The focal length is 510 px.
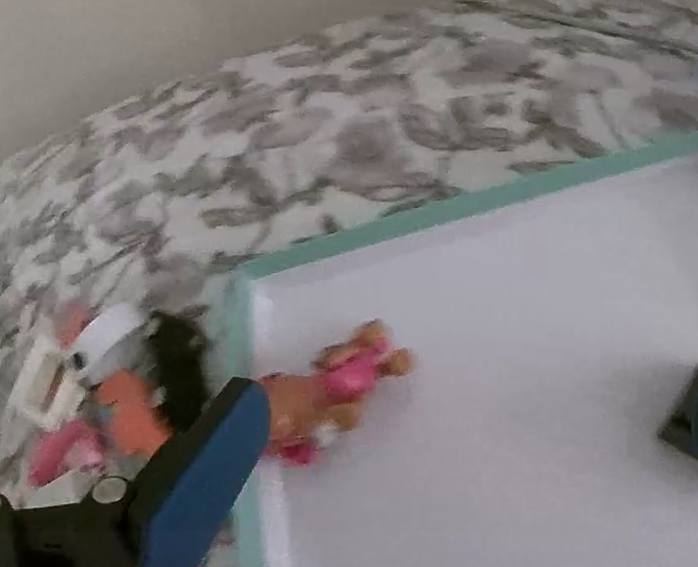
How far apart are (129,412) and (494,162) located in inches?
10.22

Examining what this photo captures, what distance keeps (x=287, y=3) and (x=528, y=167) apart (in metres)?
0.353

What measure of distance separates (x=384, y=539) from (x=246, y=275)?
6.16 inches

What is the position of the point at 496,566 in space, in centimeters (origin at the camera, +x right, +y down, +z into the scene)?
(5.1, 11.5, 17.6)

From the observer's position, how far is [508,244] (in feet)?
0.833

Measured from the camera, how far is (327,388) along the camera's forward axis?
8.18 inches

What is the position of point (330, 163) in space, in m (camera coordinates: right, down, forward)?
(-0.014, -0.079, 0.335)

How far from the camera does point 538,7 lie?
38.2 centimetres

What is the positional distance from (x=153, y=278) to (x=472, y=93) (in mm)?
260

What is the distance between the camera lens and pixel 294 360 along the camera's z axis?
0.263 meters

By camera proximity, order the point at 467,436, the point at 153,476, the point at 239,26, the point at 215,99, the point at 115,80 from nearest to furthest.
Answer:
the point at 153,476, the point at 467,436, the point at 215,99, the point at 239,26, the point at 115,80

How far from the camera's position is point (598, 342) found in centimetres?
21.0

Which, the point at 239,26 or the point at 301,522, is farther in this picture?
the point at 239,26

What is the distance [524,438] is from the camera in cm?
20.0

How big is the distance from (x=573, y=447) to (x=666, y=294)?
8.8 centimetres

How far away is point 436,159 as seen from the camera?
0.312 metres

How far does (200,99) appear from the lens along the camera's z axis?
465 mm

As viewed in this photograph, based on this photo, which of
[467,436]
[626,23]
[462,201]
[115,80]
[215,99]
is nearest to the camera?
[467,436]

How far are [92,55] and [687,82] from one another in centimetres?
62.9

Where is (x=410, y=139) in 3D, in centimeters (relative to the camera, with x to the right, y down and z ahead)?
(3.9, -9.4, 32.5)

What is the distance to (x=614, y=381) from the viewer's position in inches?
7.78

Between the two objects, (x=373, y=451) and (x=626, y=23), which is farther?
(x=626, y=23)
